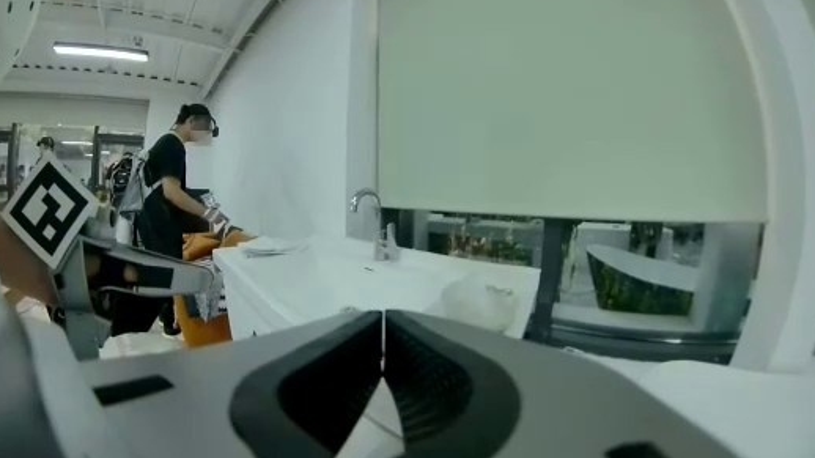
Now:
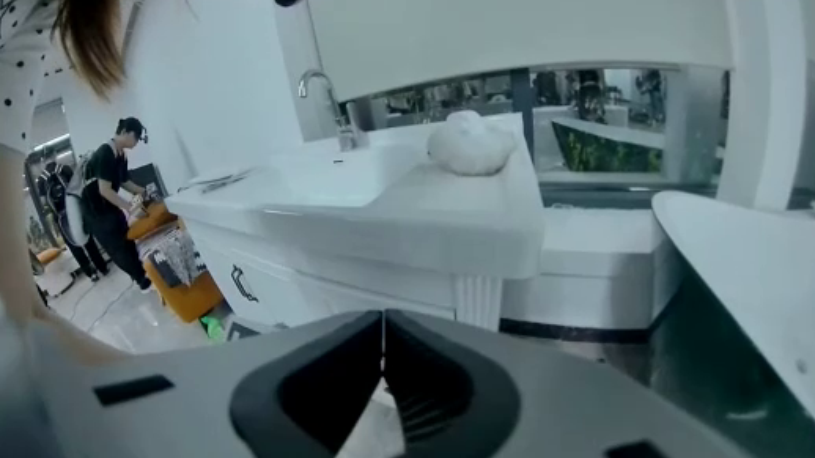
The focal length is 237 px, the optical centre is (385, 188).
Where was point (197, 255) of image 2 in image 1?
[222, 298]
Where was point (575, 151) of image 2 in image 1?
[606, 283]
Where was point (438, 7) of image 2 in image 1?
[489, 148]
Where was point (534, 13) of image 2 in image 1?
[574, 169]
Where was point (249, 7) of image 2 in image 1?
[327, 102]
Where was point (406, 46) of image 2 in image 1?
[455, 176]
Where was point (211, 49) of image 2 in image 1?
[285, 122]
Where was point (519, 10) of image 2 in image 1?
[562, 164]
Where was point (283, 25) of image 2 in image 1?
[353, 129]
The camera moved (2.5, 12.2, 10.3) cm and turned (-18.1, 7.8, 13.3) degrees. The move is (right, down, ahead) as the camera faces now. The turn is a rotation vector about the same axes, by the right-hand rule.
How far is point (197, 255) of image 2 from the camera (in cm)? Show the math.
Same point in image 1: (222, 298)
Lens distortion: too large to triangulate
Estimated depth: about 94.7 cm
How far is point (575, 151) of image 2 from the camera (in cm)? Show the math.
Same point in image 1: (606, 283)
Lens distortion: too large to triangulate
Estimated depth: about 112.8 cm
